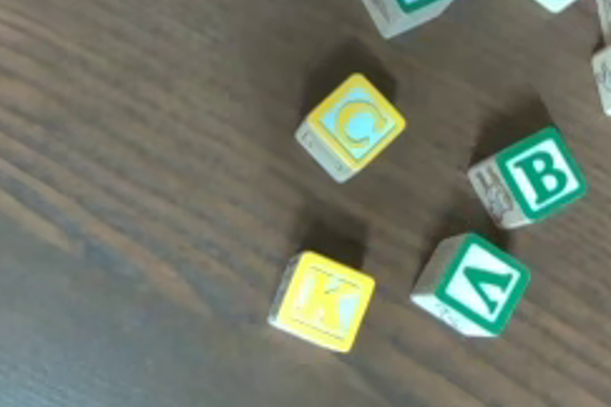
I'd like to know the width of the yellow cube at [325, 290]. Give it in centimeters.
Roughly 3.3 cm
